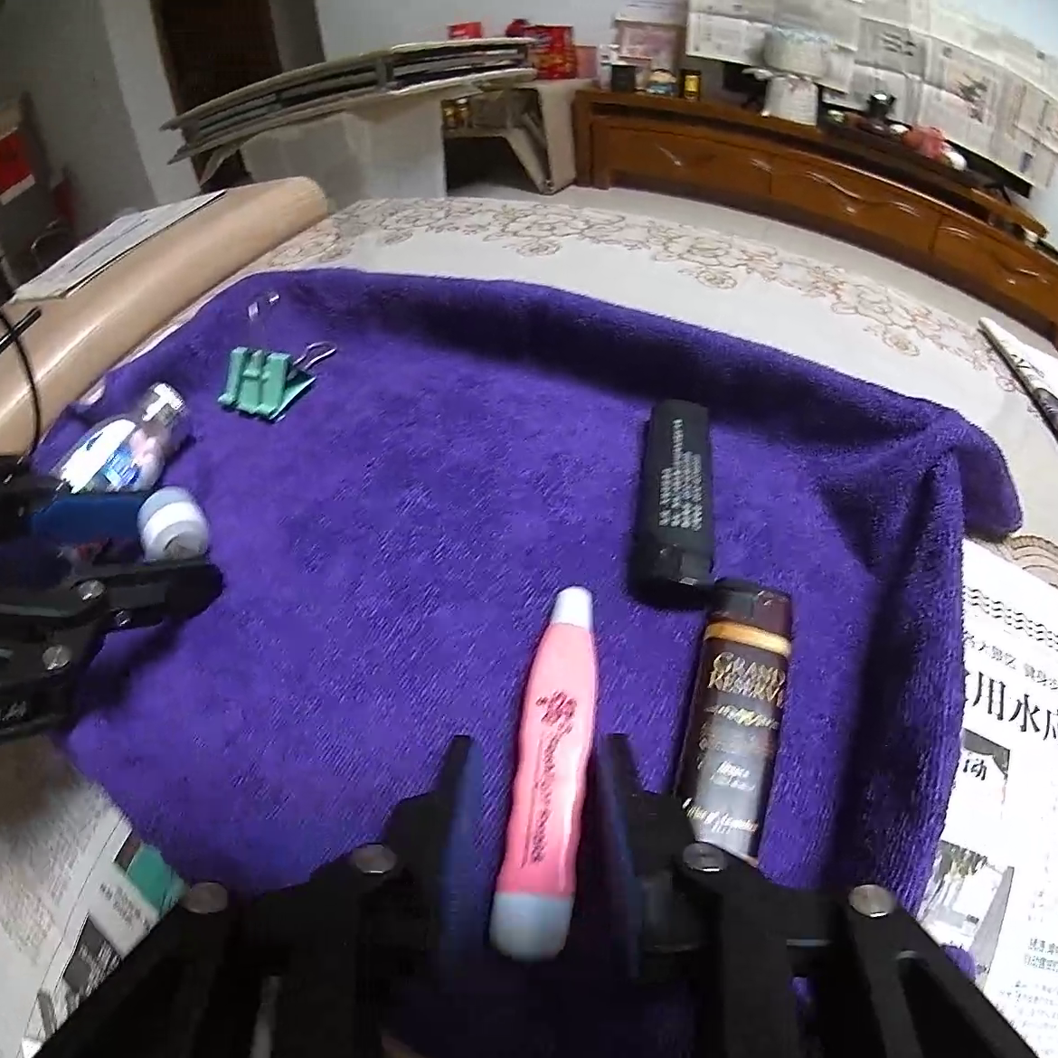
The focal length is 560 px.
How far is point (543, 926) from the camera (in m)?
0.098
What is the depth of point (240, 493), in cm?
18.3
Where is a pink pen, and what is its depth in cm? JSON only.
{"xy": [533, 886], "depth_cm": 10.3}
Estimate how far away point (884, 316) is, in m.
0.252
